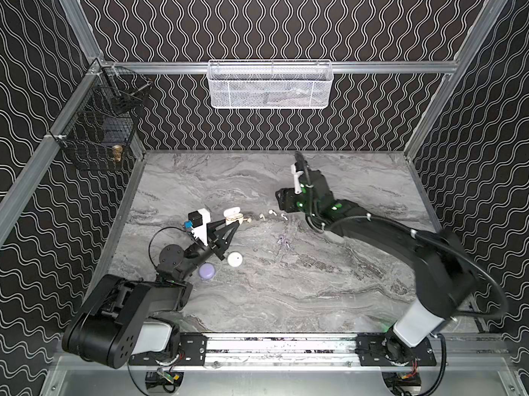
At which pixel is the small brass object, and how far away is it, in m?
(117, 149), 0.828 m
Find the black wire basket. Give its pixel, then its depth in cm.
(99, 127), 94.8 cm
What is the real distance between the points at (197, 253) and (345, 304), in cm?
46.8
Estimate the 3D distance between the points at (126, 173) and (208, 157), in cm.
34.5
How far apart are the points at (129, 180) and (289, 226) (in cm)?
70.2
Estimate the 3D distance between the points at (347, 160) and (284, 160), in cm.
26.9
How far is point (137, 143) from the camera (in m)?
1.21
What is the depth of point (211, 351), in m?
0.77
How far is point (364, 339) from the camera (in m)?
0.77
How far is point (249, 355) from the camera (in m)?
0.76
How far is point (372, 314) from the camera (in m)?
0.83
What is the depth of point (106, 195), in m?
1.02
